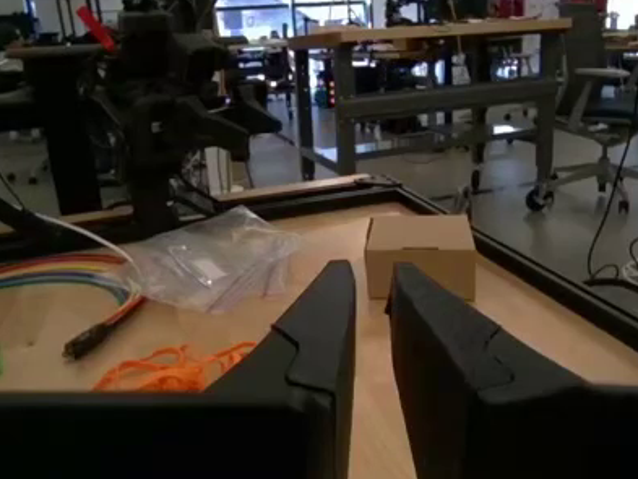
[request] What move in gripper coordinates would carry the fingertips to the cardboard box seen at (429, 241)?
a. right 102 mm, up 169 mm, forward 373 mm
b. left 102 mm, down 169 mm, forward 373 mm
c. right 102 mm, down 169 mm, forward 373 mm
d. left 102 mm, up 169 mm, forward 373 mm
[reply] c
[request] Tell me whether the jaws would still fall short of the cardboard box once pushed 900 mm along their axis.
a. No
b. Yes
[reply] a
